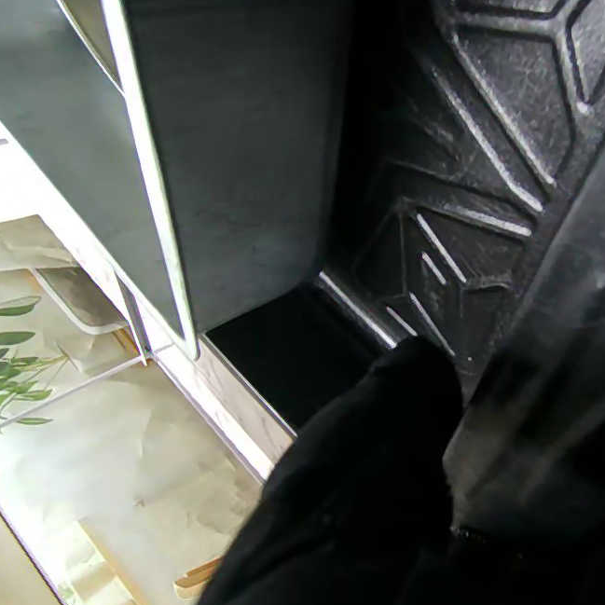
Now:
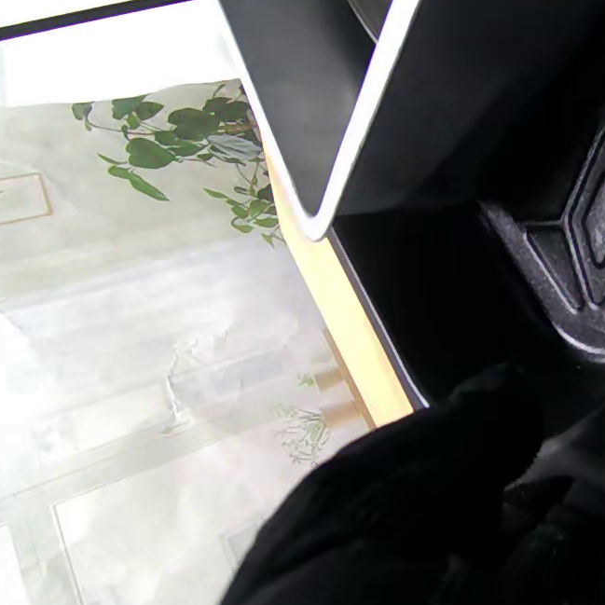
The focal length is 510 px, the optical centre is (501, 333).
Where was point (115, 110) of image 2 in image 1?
out of view
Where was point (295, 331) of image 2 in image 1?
[40, 534]
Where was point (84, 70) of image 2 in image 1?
out of view
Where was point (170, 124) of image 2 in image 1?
out of view
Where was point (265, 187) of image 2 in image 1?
out of view
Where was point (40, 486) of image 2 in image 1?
out of view
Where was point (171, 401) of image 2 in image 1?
out of view
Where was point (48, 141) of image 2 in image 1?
out of view
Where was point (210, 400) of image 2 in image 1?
out of view
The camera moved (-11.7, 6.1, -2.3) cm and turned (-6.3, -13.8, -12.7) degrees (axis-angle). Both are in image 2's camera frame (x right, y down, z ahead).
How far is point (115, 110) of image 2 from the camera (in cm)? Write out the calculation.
In image 1: out of view, so can't triangulate
Depth ≈ 86.5 cm
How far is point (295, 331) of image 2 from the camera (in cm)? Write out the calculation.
In image 1: (40, 534)
Lens distortion: too large to triangulate
Depth ≈ 77.1 cm
